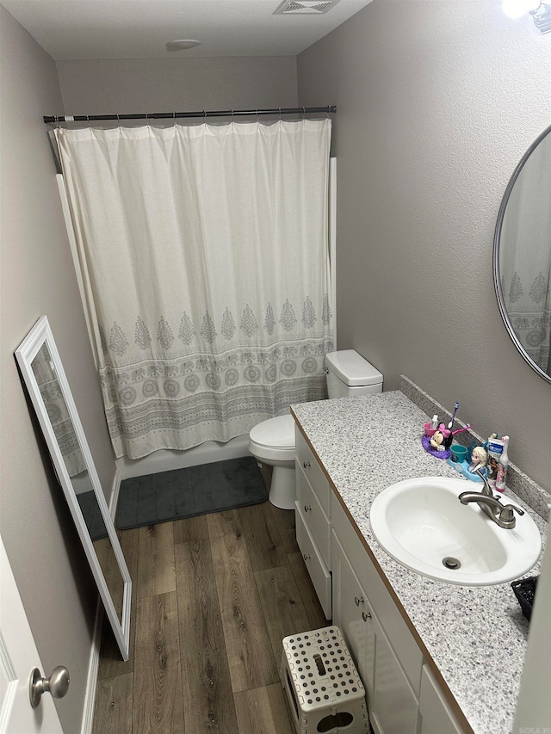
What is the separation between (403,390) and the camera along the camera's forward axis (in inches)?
90.4

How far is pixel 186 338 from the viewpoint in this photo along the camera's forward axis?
293cm

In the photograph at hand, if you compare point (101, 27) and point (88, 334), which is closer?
point (101, 27)

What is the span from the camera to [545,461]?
4.87ft

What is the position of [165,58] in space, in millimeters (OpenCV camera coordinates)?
(-624, -1752, 2885)

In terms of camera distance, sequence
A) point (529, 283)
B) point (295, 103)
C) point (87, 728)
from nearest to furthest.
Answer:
point (529, 283)
point (87, 728)
point (295, 103)

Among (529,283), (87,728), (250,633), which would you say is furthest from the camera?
(250,633)

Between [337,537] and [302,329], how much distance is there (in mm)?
1520

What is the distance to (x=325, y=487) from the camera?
1882 millimetres

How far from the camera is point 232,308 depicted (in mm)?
2934

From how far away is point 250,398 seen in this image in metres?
3.18

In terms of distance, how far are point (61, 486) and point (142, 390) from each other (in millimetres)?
1199

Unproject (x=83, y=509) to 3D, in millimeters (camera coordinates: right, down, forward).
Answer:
(-718, 534, 1895)

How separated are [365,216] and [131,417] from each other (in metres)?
1.72

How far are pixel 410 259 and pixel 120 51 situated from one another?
6.21ft

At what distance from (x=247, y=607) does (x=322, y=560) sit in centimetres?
47

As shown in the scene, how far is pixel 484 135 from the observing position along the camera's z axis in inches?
61.1

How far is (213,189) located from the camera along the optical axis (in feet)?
8.84

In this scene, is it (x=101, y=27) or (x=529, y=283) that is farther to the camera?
(x=101, y=27)

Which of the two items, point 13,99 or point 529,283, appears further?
point 13,99

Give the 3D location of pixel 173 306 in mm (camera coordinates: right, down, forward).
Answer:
(-572, -338, 2846)

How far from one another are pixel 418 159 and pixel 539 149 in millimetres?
639

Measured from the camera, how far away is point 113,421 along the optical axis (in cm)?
296
